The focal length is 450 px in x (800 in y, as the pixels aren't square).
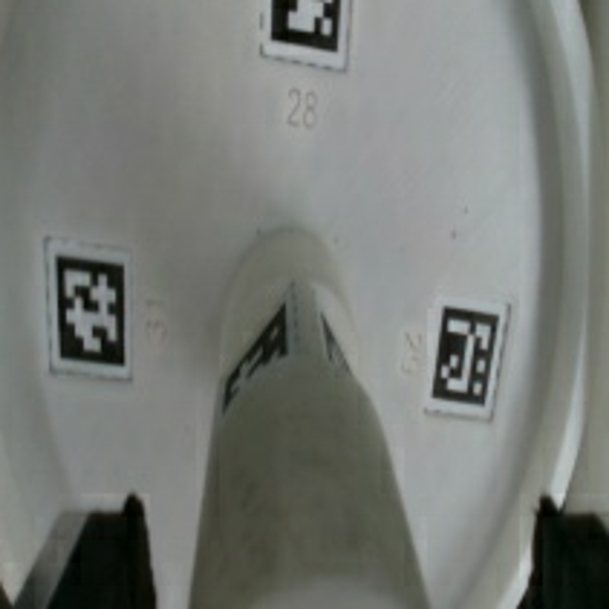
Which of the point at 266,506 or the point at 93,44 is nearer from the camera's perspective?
the point at 266,506

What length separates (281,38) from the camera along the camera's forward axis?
13.5 centimetres

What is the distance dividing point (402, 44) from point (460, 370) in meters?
0.067

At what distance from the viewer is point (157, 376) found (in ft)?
0.505

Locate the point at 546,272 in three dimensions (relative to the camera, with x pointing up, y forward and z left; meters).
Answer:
(0.006, 0.155, -0.083)

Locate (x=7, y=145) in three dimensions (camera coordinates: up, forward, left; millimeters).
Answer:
(26, 135, 86)

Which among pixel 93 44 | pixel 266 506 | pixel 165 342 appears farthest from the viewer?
pixel 165 342

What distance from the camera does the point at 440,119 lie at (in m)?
0.143

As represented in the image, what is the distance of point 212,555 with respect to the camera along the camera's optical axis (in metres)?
0.074

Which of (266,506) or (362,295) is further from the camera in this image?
(362,295)

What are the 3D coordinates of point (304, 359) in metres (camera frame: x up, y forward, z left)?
(-0.007, 0.096, 0.000)

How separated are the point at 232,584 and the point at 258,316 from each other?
6.1 centimetres

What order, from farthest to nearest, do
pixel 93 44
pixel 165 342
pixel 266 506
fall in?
pixel 165 342 → pixel 93 44 → pixel 266 506

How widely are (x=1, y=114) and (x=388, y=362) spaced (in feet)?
0.413

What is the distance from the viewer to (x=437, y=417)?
0.539 ft

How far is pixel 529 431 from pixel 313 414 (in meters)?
0.117

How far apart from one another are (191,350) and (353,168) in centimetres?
6.3

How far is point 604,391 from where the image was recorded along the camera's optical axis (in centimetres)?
15.0

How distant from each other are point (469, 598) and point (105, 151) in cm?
15.8

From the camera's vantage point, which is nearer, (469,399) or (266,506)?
(266,506)

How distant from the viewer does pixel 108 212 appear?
14.2 centimetres

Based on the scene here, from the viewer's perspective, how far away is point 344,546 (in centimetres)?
6.4

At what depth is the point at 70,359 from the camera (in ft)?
0.494
